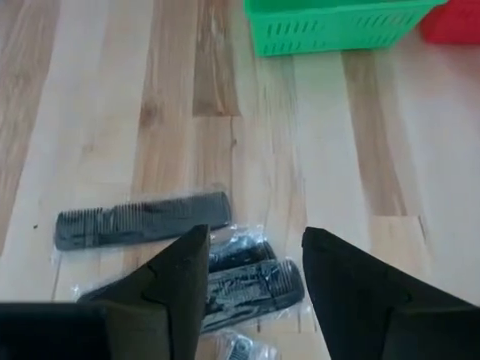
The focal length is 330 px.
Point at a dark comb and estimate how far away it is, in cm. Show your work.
Position in the image: (137, 223)
Endpoints: (55, 233), (230, 210)
Apparent size = sqrt((230 - 55)^2 + (233 - 210)^2) = 177 px
Physical size: about 12.6 cm
Depth = focal length * physical size / apparent size = 330 * 12.6 / 177 = 23.5 cm
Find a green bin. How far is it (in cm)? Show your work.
Position in the image: (297, 25)
Endpoints: (251, 28), (411, 28)
Apparent size = 411 - 251 = 160 px
Physical size: about 12.9 cm
Depth = focal length * physical size / apparent size = 330 * 12.9 / 160 = 26.6 cm
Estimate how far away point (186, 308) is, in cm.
7.3
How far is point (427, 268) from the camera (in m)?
0.223
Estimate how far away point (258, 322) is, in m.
0.211
